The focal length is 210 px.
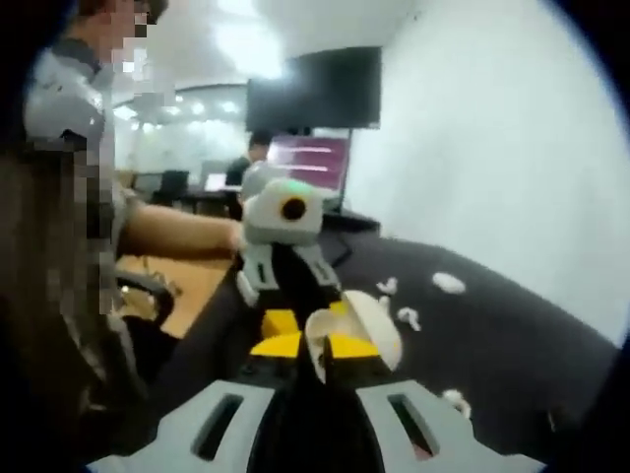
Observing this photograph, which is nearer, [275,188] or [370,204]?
[275,188]

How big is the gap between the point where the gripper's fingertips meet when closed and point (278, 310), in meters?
0.042

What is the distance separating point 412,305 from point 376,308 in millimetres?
139

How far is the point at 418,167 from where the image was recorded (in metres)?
0.980

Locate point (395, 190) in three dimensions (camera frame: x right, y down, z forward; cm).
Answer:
(50.8, -30.1, 124.7)

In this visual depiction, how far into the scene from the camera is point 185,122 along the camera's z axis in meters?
2.294

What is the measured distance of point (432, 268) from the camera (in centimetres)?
41.7

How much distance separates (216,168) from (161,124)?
131.8 centimetres

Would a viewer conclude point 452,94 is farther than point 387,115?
No

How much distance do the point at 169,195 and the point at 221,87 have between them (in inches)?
70.88

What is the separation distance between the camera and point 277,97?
777 millimetres

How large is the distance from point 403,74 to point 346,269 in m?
1.527

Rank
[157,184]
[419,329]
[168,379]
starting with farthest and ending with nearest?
[157,184] → [419,329] → [168,379]

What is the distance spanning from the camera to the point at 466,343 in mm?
153

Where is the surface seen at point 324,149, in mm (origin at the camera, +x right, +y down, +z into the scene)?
(34, -350, 778)

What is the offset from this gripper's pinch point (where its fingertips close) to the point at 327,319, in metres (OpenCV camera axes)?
(-0.003, 0.001, 0.008)

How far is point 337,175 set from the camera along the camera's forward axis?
29.49 inches

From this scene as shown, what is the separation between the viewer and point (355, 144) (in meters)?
2.166

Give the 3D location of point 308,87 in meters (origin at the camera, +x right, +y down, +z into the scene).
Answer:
(-0.029, -0.613, 0.693)

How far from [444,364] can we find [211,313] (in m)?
0.212

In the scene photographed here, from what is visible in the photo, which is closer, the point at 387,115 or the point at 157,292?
the point at 157,292

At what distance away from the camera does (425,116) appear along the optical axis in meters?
0.881

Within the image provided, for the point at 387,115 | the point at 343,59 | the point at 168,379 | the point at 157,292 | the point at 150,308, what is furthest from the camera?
the point at 387,115

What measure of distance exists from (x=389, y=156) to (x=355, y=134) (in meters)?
1.077

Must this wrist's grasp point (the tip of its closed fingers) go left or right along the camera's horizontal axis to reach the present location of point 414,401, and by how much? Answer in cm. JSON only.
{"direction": "right", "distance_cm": 1.9}

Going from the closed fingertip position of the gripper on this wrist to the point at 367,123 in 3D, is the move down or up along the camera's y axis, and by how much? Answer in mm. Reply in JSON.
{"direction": "up", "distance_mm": 443}

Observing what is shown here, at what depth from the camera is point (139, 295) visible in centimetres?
111.0
